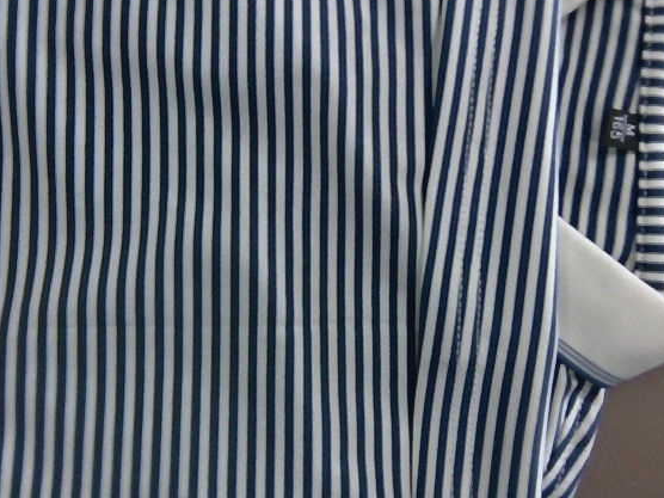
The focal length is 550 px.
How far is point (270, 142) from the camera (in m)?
0.192
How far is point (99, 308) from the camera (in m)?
0.181
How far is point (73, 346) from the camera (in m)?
0.181
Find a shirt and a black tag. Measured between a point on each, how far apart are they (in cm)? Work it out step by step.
Shirt: pixel (259, 170), depth ~ 19.1 cm
Black tag: pixel (620, 124), depth ~ 20.2 cm
Difference in the image plane ~ 13.2 cm
Depth difference = 20.2 - 19.1 = 1.1 cm
Total distance = sqrt(difference in the image plane**2 + depth difference**2) = sqrt(13.2**2 + 1.1**2) = 13.2 cm
